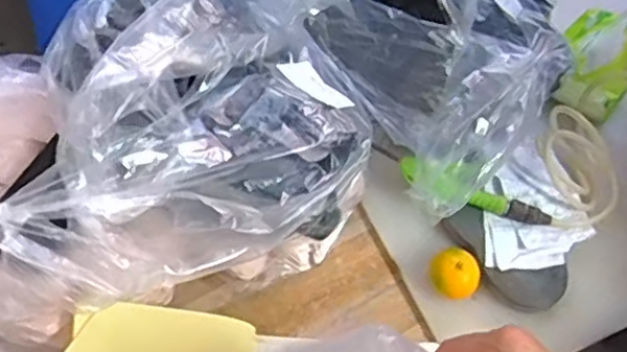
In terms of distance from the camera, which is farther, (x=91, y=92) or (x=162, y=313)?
(x=162, y=313)

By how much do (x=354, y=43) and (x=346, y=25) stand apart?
2.2 centimetres

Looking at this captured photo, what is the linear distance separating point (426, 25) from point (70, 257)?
1.467 feet

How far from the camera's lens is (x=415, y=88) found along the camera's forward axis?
0.77 metres

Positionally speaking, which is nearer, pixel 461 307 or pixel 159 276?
pixel 159 276

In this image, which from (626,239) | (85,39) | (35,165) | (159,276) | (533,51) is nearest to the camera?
(159,276)

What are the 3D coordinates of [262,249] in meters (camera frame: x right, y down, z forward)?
(-0.040, 0.059, 0.546)

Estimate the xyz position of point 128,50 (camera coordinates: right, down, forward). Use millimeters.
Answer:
(-162, -110, 601)

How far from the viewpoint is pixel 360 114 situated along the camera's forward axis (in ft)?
2.11

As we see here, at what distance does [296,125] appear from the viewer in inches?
23.37

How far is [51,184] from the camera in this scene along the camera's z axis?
51.7 cm

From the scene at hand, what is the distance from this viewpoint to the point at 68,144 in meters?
0.53

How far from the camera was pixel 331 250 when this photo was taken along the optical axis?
79.3 centimetres

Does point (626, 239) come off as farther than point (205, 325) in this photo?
Yes

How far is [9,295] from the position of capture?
61.0 cm

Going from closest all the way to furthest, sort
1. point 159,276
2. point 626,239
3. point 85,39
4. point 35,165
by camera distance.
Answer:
point 159,276
point 85,39
point 35,165
point 626,239

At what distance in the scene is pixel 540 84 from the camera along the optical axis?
2.419 ft

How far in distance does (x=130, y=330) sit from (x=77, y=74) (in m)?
0.23

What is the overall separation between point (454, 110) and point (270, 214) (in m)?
0.26

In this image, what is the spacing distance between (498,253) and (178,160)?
0.39m

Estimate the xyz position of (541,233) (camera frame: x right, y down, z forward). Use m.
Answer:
(0.263, 0.066, 0.762)

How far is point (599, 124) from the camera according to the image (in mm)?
877

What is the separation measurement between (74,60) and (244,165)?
7.07 inches
